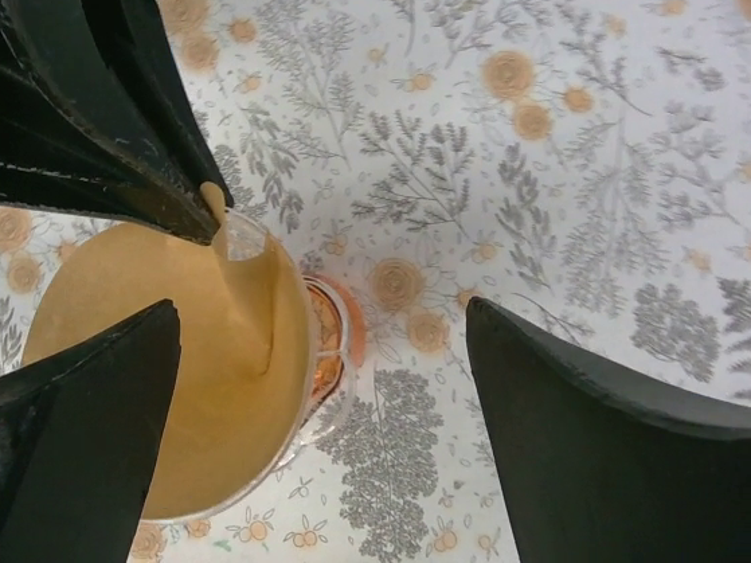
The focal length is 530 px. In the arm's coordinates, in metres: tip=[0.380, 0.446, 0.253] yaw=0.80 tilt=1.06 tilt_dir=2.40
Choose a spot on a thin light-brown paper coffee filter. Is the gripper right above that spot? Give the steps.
Thin light-brown paper coffee filter: at (245, 374)
Where the gripper would land: (321, 316)
Error right in the image ≈ -0.026 m
Error up in the image ≈ -0.018 m
Image right, in the arm's axes = (cos(yaw), sin(yaw)) = (cos(0.80), sin(0.80)) = (0.697, 0.717)
Image up, in the arm's axes = (-sin(yaw), cos(yaw)) = (-0.717, 0.697)
Move = error right × image right + error up × image up = -0.026 × (0.697, 0.717) + (-0.018) × (-0.717, 0.697) = (-0.005, -0.031) m
Target = tip + move = (0.380, 0.446) + (-0.005, -0.031) = (0.375, 0.415) m
Length of the move = √((-0.005)² + (-0.031)²) = 0.031 m
Lined up (within 0.02 m)? 0.031 ≥ 0.02, so no
